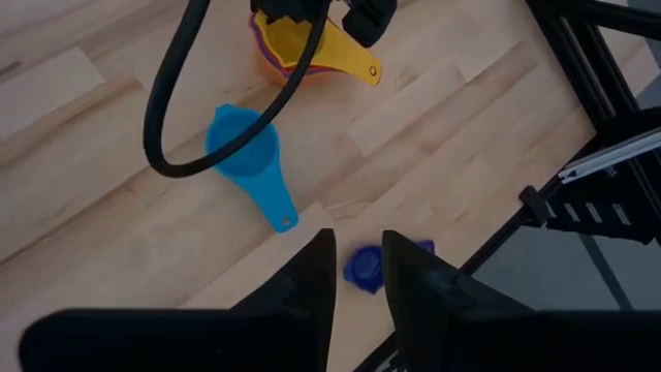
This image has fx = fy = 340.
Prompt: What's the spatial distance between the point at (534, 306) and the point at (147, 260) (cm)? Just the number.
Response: 176.4

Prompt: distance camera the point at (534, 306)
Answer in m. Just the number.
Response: 1.586

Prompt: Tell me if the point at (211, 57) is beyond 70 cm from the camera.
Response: No

